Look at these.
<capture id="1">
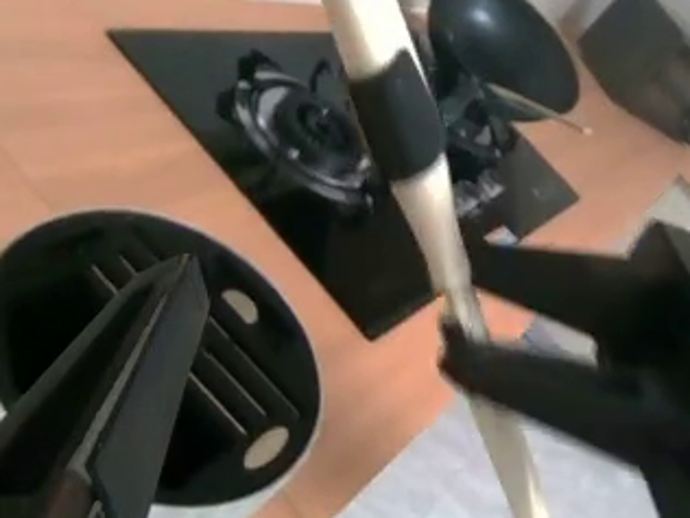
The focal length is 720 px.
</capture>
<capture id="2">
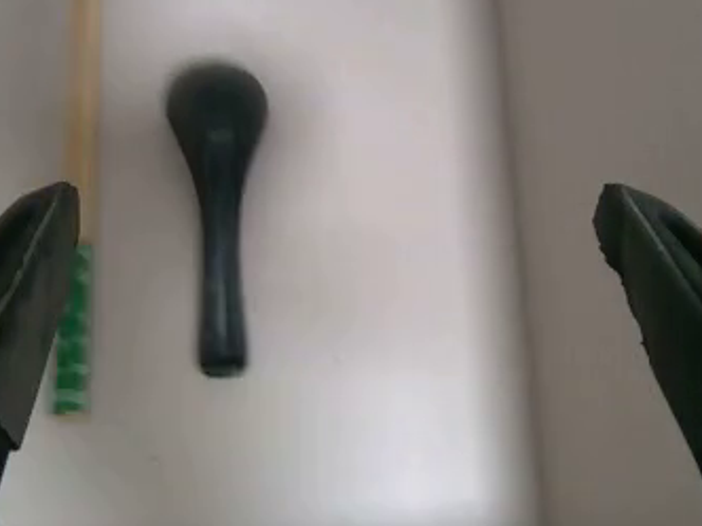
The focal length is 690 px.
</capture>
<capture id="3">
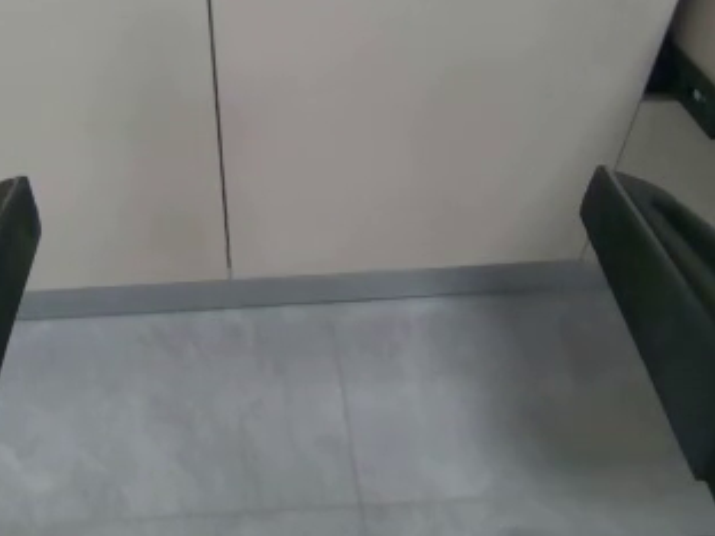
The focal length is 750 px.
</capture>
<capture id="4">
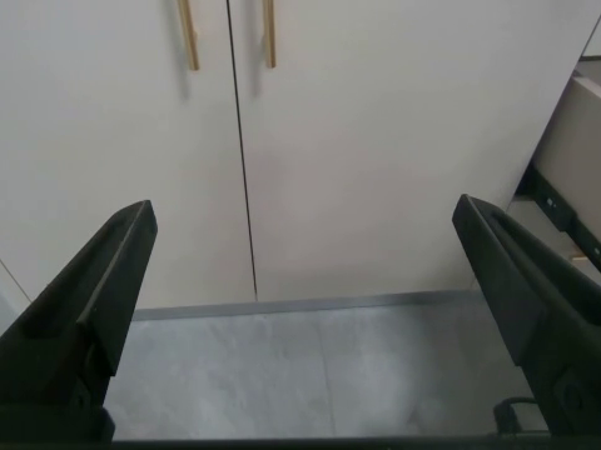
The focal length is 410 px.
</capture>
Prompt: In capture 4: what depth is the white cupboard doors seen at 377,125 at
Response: 53.8 cm.

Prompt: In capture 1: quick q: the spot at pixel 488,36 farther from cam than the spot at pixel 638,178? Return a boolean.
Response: False

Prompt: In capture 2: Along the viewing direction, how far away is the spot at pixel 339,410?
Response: 30.3 cm.

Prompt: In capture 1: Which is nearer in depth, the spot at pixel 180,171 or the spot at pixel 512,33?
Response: The spot at pixel 180,171.

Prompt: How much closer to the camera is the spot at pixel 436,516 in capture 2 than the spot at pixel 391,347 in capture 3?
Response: 67.6 cm.

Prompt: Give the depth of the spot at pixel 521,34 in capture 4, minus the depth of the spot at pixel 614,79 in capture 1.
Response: -132.6 cm.

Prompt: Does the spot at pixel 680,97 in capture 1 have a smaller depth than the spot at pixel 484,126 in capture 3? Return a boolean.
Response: False

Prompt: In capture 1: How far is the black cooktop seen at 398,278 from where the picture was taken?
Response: 80.6 cm.

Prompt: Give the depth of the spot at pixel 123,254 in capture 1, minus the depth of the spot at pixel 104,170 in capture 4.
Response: -22.3 cm.

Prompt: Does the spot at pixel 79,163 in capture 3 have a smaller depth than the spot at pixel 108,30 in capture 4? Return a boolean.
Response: False

